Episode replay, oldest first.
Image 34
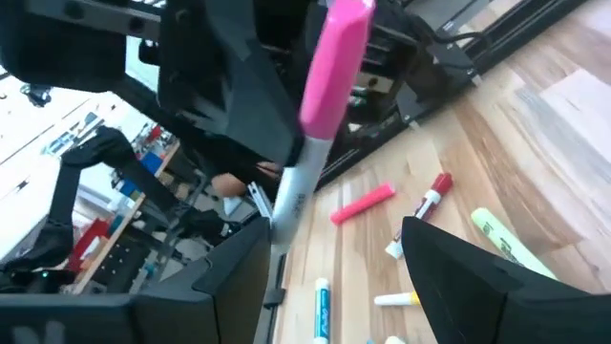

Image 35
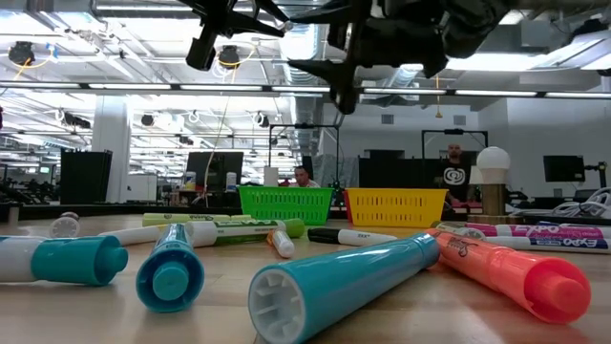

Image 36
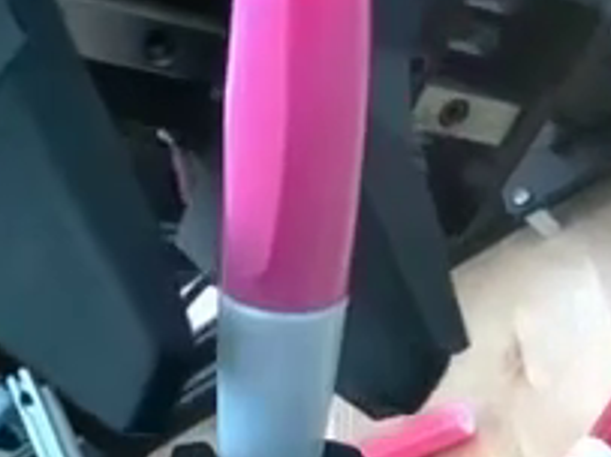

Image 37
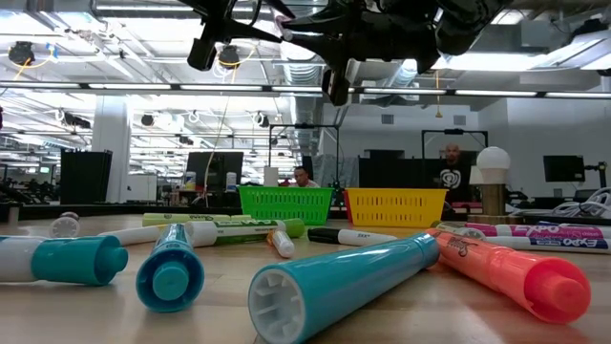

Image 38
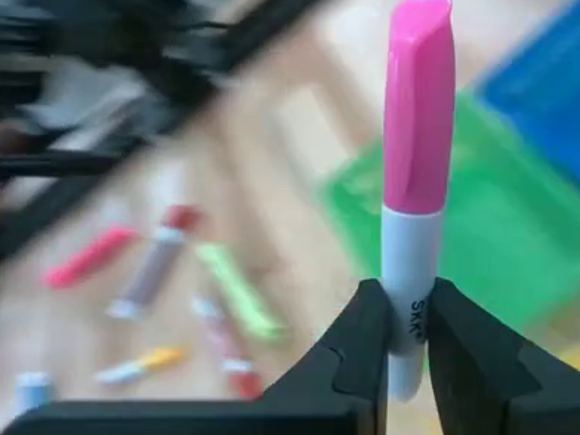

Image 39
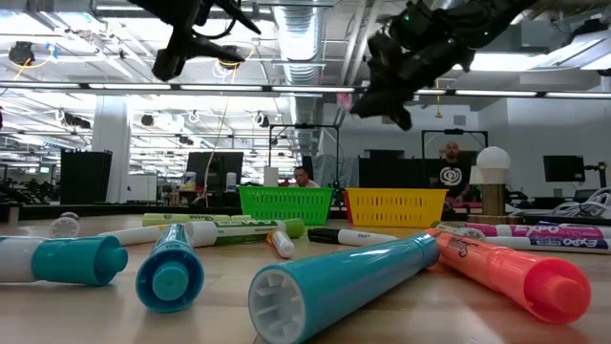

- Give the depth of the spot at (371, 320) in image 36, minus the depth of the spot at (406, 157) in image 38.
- 34 mm.
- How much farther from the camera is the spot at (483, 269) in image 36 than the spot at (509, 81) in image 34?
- 135 mm.
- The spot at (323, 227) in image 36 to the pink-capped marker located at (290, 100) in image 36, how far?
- 12 mm.
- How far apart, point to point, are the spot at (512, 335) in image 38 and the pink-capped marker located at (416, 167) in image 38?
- 32 mm.
